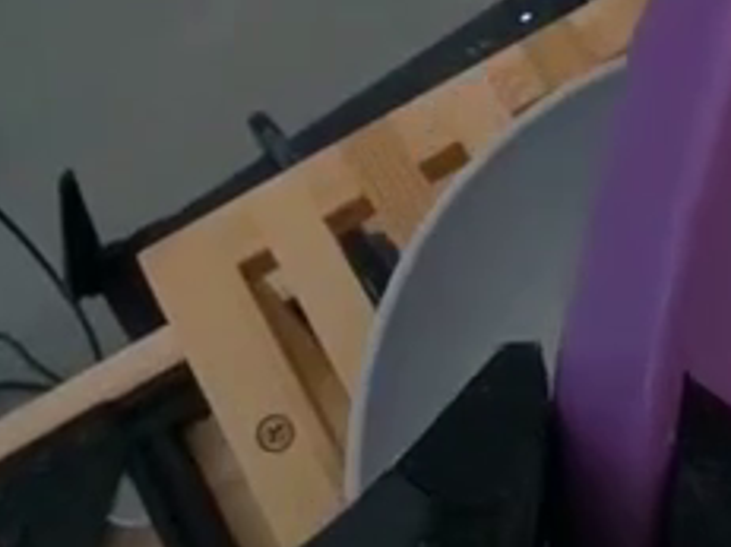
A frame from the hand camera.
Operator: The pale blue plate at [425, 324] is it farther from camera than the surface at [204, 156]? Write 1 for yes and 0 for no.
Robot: 0
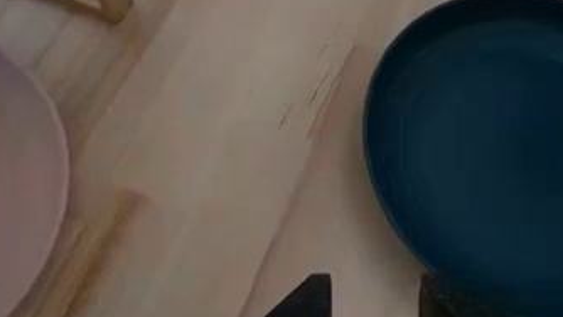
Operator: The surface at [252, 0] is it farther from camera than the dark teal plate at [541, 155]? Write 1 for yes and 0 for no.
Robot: 1
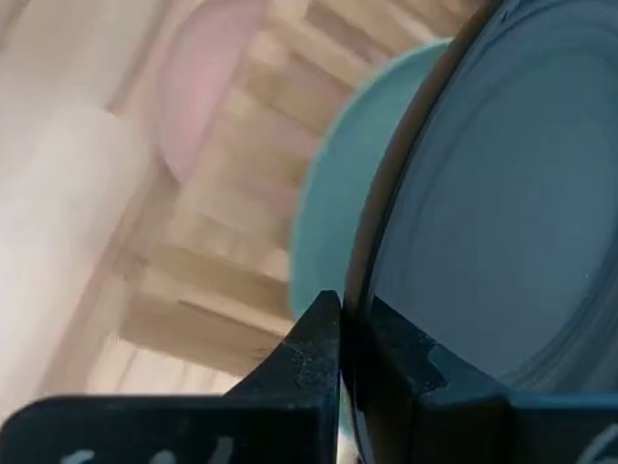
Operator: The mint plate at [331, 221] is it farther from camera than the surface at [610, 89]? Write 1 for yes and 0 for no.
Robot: 1
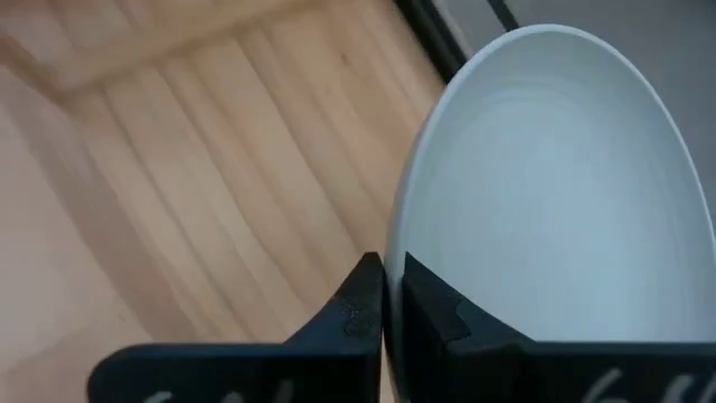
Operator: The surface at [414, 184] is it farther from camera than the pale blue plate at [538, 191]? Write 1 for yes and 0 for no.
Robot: 0
